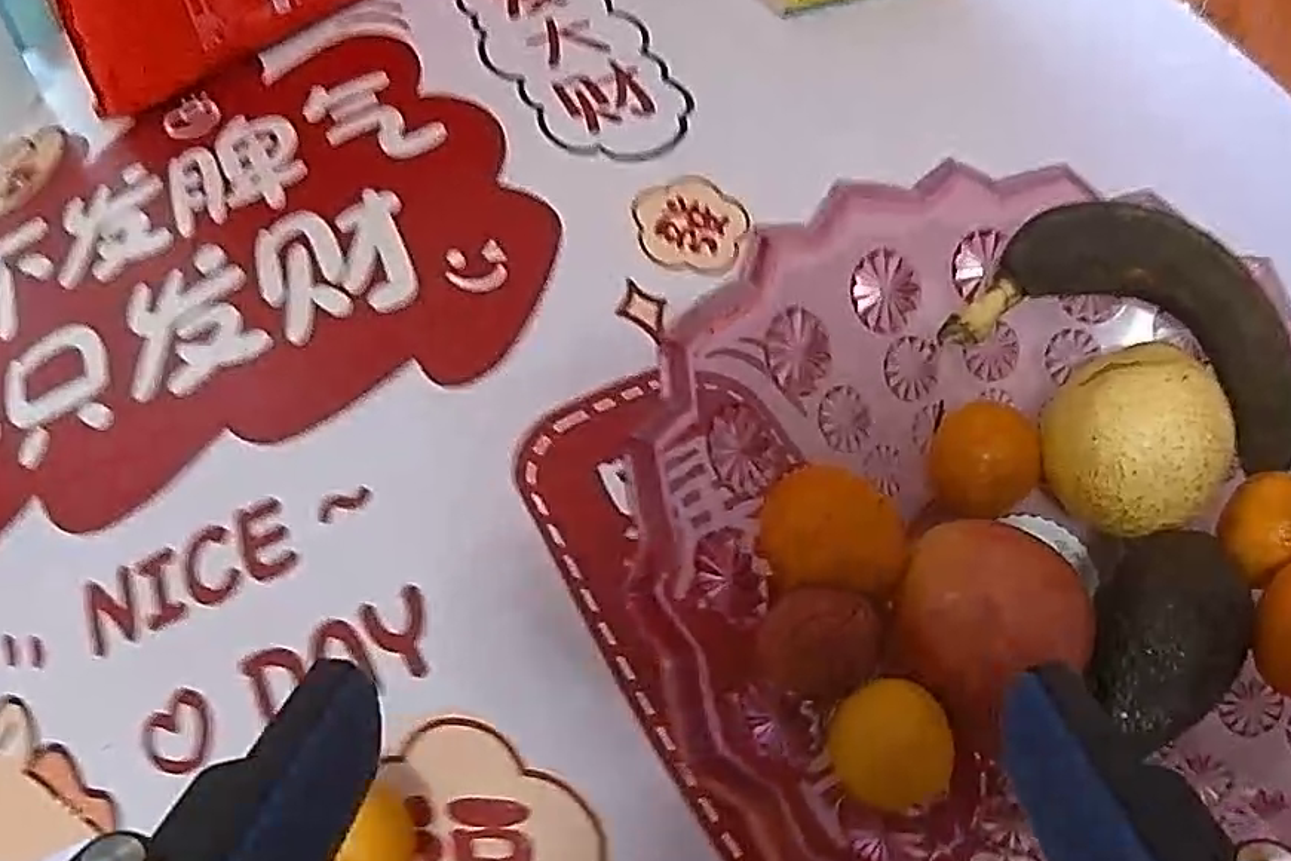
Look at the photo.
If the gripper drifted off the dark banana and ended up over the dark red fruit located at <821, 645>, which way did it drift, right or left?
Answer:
Left
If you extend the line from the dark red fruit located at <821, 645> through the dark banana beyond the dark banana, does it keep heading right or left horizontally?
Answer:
Right
